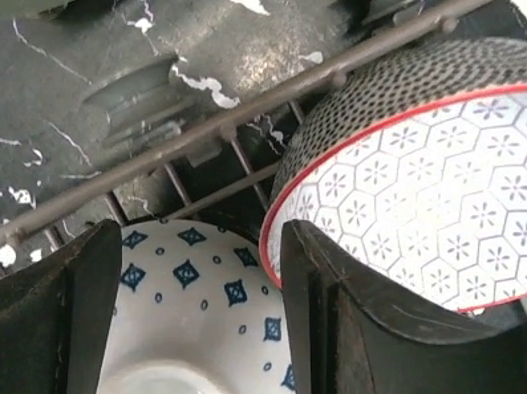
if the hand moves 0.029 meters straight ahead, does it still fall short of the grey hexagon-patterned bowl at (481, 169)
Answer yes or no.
Yes.

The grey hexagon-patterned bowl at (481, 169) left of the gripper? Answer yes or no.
No.

